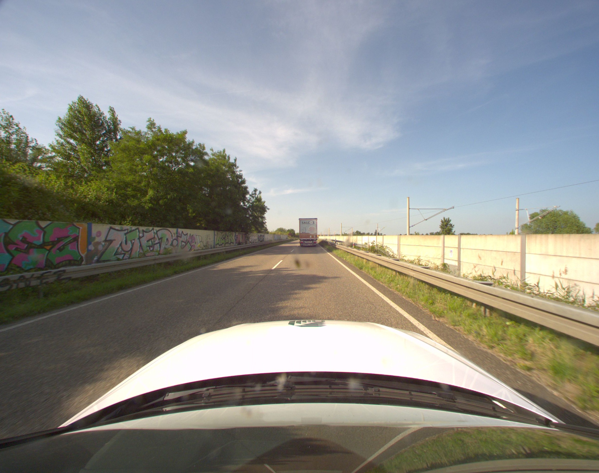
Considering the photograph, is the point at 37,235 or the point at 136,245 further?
the point at 136,245

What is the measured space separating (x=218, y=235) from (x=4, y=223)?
614 inches

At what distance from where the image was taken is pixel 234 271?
1001cm

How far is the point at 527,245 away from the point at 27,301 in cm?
1908

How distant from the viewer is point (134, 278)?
7.41 meters

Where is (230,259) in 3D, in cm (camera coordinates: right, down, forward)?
(-498, 163, 1527)

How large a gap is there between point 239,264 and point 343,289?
7.60 m

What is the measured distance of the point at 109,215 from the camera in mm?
13706

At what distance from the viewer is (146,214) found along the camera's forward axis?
1648 centimetres

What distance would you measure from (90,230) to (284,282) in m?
8.33

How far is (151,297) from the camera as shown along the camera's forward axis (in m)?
5.66

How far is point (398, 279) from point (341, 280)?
1781 mm

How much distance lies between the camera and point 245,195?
29727 mm

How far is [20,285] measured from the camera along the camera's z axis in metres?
5.18

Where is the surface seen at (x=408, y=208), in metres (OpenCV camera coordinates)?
(12.39, -3.13, 26.40)

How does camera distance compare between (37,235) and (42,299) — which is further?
(37,235)

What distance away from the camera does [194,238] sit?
1743cm

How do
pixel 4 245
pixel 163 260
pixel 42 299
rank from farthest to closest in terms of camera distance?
pixel 163 260 > pixel 4 245 > pixel 42 299

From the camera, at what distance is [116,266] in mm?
7505

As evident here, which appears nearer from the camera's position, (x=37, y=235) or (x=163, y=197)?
(x=37, y=235)

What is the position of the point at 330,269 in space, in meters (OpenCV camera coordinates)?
(1.21, 1.52, 9.98)

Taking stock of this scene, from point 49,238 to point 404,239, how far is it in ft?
80.9

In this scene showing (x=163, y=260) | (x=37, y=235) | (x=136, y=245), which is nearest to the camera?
(x=37, y=235)
